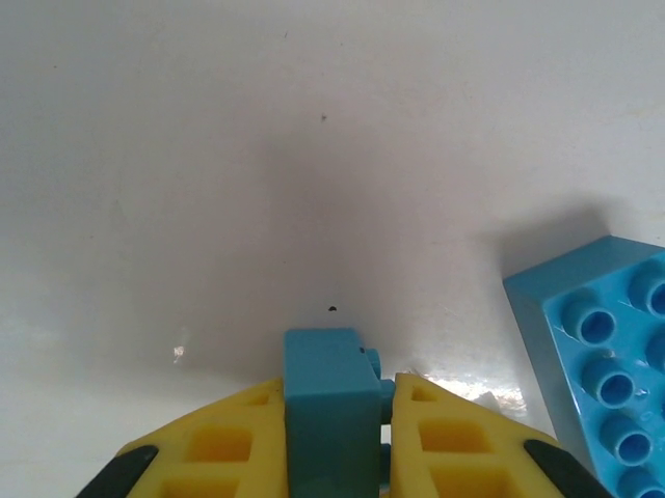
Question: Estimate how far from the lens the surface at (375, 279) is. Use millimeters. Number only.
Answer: 107

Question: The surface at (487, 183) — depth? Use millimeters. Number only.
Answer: 104

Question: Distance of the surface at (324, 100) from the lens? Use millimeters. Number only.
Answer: 98

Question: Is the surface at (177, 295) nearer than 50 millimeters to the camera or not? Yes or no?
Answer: No

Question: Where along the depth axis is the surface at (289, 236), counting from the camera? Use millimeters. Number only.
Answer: 104

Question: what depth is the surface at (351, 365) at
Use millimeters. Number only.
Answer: 88

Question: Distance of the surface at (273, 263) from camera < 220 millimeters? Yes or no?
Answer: Yes

